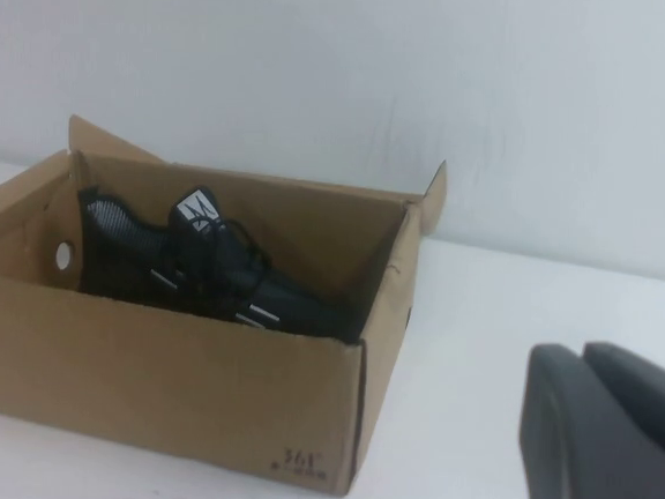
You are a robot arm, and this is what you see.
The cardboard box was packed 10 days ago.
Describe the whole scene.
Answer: An open brown cardboard box sits on a white surface in front of a plain pale wall. Inside it is a black item that looks like footwear, with white markings and a mesh section. Part of a dark gripper shows at the lower right.
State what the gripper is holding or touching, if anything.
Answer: The gripper isn't visibly holding or touching anything.
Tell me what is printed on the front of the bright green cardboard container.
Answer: The cardboard container is brown, not green, and it has small dark print that seems to read 361° near its lower right corner.
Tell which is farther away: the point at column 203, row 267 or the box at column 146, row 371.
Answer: The point at column 203, row 267.
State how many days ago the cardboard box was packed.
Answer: The cardboard box was packed 10 days ago.
